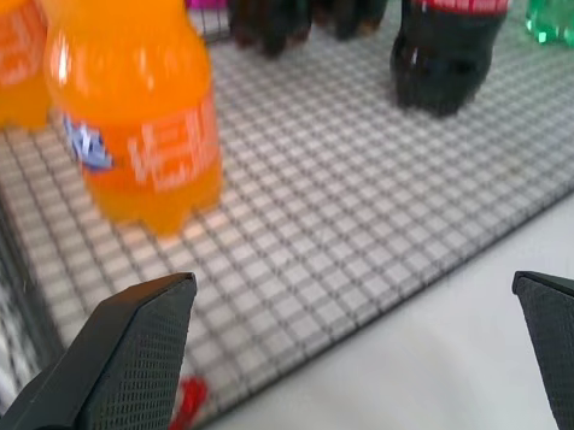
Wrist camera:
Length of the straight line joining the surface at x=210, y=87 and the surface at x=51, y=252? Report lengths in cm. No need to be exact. Just about 11 cm.
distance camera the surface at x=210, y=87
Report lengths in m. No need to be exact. Looks like 0.20 m.
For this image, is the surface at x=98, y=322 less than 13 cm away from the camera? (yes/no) Yes
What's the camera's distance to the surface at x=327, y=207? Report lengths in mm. About 239 mm.
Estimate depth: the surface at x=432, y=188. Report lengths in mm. It's roughly 248 mm from the lens.
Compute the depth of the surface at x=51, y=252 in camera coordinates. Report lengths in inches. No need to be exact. I'd estimate 9 in.
